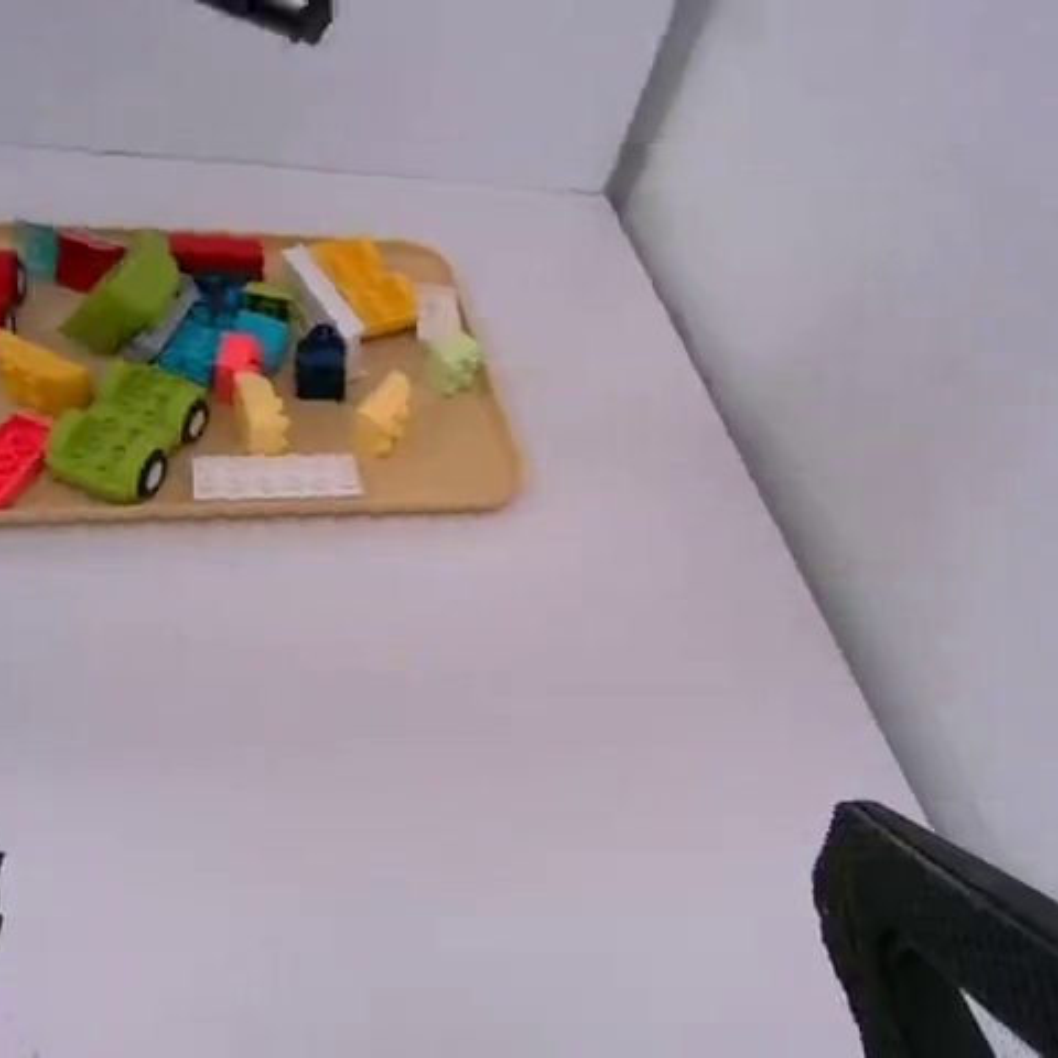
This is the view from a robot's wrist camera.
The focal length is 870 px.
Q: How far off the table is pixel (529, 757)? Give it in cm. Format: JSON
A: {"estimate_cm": 0.0}
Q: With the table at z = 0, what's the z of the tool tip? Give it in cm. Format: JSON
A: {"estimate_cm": 29.7}
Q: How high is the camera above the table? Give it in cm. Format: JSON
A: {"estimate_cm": 39.2}
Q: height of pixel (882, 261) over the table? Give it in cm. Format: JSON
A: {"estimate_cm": 14.7}
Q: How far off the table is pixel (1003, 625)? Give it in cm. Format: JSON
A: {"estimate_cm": 7.9}
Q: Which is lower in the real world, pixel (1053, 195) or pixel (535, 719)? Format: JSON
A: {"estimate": "pixel (535, 719)"}
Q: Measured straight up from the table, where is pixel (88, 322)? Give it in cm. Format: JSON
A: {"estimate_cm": 3.1}
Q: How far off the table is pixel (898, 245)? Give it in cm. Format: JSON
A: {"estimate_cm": 16.0}
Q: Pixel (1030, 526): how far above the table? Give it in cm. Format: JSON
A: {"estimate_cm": 12.2}
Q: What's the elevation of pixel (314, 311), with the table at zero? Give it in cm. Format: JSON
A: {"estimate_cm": 2.9}
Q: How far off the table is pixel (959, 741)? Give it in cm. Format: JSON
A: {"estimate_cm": 2.0}
